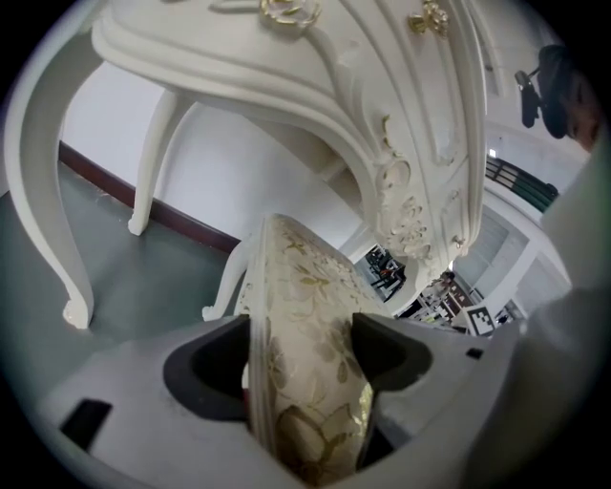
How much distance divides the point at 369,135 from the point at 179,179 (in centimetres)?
62.9

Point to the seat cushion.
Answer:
[305, 362]

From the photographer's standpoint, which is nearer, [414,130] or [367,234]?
[414,130]

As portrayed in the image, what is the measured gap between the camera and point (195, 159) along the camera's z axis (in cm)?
38.8

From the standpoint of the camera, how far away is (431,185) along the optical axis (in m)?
0.149

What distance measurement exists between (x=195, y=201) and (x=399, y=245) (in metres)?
0.664

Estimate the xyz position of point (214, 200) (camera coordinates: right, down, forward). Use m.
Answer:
(-0.354, -0.179, 0.499)

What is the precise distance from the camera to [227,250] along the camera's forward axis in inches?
26.23

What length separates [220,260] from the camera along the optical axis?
62.9 centimetres

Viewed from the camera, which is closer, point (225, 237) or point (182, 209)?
point (182, 209)

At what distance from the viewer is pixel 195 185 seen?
0.443m

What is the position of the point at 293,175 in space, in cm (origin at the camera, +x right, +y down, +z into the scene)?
(-4.3, -26.9, 51.7)

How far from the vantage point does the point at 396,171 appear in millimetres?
114

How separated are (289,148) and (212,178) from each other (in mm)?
302

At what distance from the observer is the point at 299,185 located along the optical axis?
1.802ft

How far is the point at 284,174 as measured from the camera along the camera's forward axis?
50.7 cm

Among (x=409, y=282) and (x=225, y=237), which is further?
(x=225, y=237)

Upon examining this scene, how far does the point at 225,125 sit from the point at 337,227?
2.122 feet
